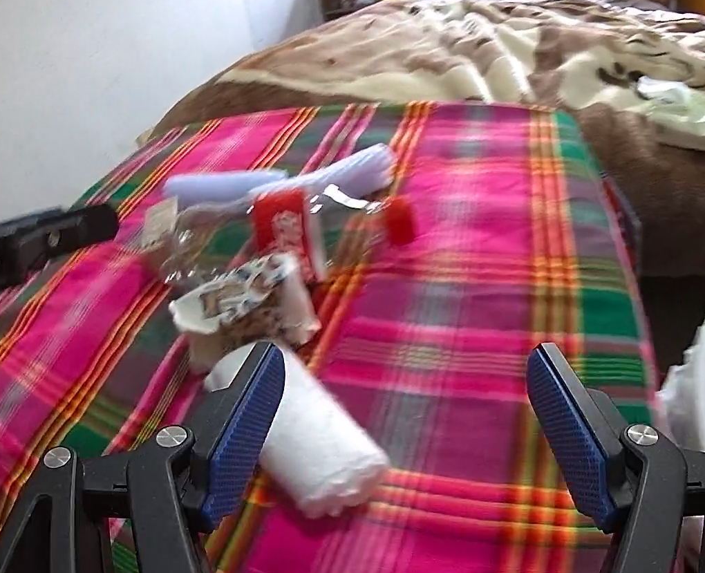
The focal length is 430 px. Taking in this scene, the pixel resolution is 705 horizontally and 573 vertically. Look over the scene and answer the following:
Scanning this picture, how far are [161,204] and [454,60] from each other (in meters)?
0.595

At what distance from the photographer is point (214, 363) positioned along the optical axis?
0.734ft

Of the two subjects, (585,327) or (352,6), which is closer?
(585,327)

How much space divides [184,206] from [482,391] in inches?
10.88

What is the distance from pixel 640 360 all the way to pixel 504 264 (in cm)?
10.1

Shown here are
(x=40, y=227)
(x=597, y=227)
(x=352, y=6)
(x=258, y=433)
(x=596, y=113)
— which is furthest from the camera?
(x=352, y=6)

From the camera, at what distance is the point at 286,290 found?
0.213 metres

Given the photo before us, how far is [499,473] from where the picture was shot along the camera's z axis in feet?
0.519

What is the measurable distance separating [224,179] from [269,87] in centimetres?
43.8

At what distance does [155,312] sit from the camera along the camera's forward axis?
11.05 inches

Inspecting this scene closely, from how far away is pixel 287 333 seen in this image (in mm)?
226

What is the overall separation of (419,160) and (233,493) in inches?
12.76

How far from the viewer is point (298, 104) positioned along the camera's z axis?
2.144ft

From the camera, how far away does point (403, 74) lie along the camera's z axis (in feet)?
2.323

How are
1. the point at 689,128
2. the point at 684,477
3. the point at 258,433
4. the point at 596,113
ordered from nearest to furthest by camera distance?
the point at 684,477 → the point at 258,433 → the point at 689,128 → the point at 596,113

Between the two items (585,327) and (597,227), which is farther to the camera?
(597,227)

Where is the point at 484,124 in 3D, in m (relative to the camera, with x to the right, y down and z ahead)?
(0.130, -0.160, 0.386)

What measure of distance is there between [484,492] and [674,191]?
1.533 feet

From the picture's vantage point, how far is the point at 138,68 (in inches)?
49.41

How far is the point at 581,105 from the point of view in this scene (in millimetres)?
520

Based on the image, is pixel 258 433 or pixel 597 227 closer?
pixel 258 433

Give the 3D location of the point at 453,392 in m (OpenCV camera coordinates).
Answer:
(0.047, 0.051, 0.193)

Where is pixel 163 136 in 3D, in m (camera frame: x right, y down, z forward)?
(-0.284, -0.211, 0.557)
